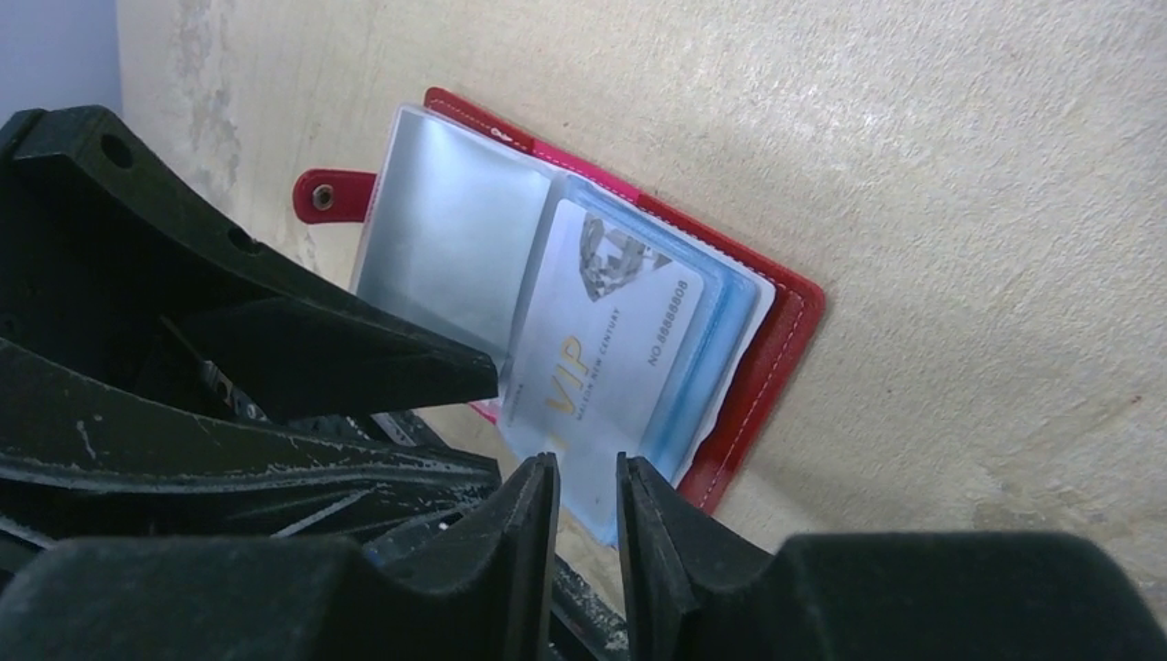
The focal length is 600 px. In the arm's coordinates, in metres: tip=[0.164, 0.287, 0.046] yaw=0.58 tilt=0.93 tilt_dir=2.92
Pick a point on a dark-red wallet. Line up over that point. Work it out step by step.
Dark-red wallet: at (765, 361)
Where the gripper would land: (645, 421)
Offset right in the picture: about 0.030 m
Offset up in the picture: about 0.020 m
Picture right, in the arm's axes = (cos(yaw), sin(yaw)) = (cos(0.58), sin(0.58)) = (0.836, 0.548)
Picture up, in the arm's axes = (-sin(yaw), cos(yaw)) = (-0.548, 0.836)
Move = offset right * picture right + offset up * picture up = 0.030 * (0.836, 0.548) + 0.020 * (-0.548, 0.836) = (0.014, 0.033) m
New position = tip + move = (0.164, 0.287) + (0.014, 0.033) = (0.178, 0.320) m
Distance to move = sqrt(0.014^2 + 0.033^2) = 0.036 m
Lined up before moving (within 0.02 m)? 0.036 >= 0.02, so no
